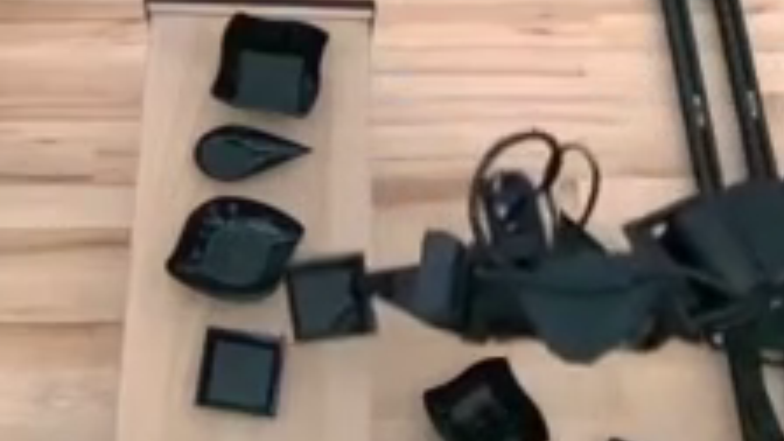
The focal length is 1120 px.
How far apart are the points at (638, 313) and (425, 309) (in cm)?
12.7
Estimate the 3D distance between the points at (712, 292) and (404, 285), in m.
0.203
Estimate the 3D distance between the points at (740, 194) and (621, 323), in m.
0.129
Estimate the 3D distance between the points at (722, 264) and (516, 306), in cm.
13.0
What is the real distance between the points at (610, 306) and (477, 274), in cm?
12.5
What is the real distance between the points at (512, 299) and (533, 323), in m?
0.020
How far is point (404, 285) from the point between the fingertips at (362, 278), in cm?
4.0
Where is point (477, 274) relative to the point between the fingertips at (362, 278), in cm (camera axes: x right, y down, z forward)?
7.1, -1.2, -6.6
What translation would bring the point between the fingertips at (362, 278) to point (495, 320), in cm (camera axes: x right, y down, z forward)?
8.1, 1.7, -7.3
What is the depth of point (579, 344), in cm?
63.7
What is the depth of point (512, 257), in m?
0.738
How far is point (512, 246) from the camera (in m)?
0.740
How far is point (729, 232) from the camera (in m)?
0.681
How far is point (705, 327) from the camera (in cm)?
66.3
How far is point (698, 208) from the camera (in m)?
0.690
